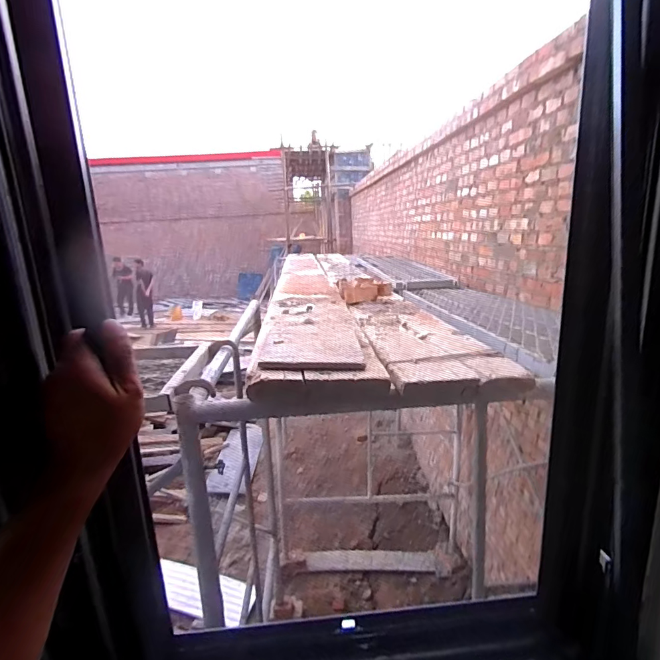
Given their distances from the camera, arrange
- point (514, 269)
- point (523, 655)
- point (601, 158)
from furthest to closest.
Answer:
point (514, 269) > point (523, 655) > point (601, 158)

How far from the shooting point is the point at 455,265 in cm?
272.0

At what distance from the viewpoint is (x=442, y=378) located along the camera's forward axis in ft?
2.558

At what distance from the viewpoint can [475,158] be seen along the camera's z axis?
232.1cm

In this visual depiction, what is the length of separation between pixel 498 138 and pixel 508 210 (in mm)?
361

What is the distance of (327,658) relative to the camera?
1.939ft

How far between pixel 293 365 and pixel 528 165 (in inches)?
63.34

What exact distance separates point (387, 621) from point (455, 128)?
2539 millimetres

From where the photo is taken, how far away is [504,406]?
84.37 inches

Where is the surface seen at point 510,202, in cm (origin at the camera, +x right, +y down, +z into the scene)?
(87.8, -62.0, 201.7)

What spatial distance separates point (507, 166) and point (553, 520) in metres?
1.842

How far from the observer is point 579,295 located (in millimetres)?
518

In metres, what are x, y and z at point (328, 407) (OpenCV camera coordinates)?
(-0.003, 0.148, 0.797)

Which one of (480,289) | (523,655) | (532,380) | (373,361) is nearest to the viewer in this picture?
(523,655)

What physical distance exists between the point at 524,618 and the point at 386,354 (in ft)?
1.729

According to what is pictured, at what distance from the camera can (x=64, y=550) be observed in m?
0.343

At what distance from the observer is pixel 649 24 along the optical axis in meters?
0.411

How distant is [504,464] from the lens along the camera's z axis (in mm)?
2253

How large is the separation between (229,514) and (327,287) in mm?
1029

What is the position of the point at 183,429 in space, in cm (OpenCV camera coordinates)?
(-28.8, 19.5, 81.7)

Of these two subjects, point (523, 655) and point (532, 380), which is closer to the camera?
point (523, 655)

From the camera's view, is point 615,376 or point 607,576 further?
point 607,576

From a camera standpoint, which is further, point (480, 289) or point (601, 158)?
point (480, 289)
